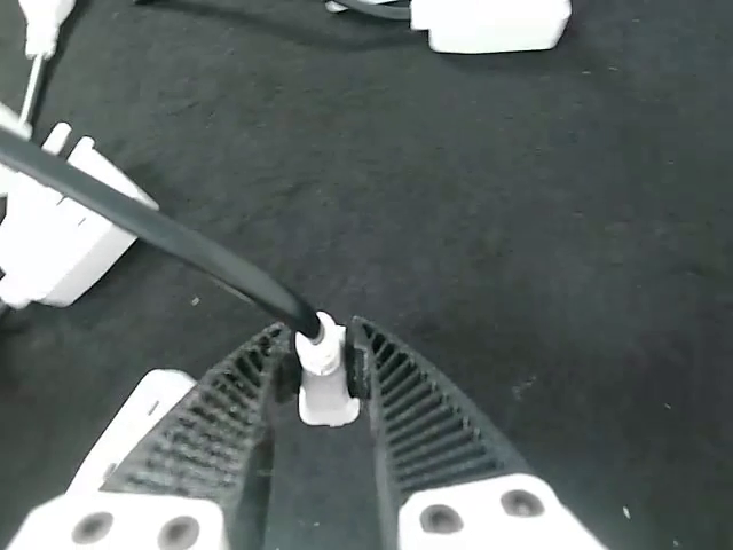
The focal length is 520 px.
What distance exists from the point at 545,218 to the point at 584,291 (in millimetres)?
29

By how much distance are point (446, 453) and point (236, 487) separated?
1.36 inches

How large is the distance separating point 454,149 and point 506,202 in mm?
28

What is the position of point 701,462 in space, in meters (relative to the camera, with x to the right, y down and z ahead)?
(0.104, 0.060, 0.159)

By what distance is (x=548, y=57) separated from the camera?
0.665ft

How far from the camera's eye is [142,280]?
0.189m

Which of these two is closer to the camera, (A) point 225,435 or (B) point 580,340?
(A) point 225,435

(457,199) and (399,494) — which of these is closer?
(399,494)

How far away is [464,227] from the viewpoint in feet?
0.610

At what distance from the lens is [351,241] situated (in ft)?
0.616

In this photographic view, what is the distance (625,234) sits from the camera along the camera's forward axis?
18.1cm

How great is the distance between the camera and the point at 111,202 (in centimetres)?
8.4

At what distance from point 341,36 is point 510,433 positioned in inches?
6.44

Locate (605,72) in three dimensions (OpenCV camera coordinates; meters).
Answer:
(0.093, -0.074, 0.199)

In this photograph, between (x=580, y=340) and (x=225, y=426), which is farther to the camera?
(x=580, y=340)

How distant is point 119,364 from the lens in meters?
0.181

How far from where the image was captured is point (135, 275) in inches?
7.48
